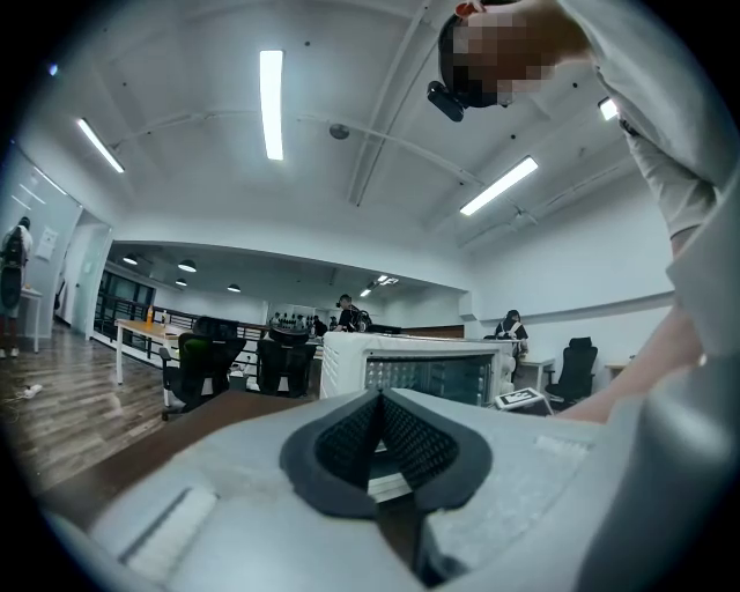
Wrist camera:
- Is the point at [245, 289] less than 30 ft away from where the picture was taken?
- Yes
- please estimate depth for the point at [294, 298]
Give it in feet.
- Roughly 13.4 ft from the viewpoint.
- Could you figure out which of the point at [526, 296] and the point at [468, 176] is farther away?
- The point at [526, 296] lies farther out.
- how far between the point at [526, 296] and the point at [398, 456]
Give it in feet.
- It comes to 11.6 ft.
